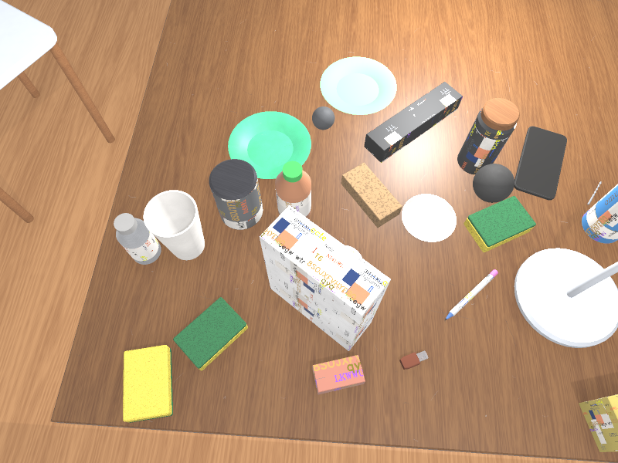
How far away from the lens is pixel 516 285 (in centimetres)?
74.1

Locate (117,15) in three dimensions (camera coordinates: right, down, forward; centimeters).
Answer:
(-79.9, -90.2, 194.7)

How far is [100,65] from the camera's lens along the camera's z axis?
1823 mm

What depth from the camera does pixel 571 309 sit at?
719 millimetres

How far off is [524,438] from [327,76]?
0.71m

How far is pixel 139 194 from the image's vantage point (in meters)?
0.83

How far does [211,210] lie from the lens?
815 millimetres

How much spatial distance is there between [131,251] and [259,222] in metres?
0.21

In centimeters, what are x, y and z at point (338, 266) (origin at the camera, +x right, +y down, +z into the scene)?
(3.5, 4.2, 55.8)

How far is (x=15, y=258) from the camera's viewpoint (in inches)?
57.63

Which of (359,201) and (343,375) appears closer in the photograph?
(343,375)

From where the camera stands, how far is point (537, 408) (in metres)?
0.67

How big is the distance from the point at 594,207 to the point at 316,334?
50.2cm

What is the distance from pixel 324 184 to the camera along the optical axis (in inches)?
33.00

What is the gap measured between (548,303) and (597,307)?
0.07 meters

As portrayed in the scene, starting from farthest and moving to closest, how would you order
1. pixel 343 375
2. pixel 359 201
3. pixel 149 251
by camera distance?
pixel 359 201 > pixel 149 251 > pixel 343 375

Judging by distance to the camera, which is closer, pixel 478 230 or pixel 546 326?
pixel 546 326

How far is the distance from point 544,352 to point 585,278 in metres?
0.14

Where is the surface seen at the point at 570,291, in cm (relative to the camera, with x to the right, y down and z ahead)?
(40.2, 9.2, 72.0)

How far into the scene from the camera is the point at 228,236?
793 millimetres

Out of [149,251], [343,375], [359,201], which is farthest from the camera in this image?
[359,201]

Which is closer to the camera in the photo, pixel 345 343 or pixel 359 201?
pixel 345 343

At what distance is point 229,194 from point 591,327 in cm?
58.1
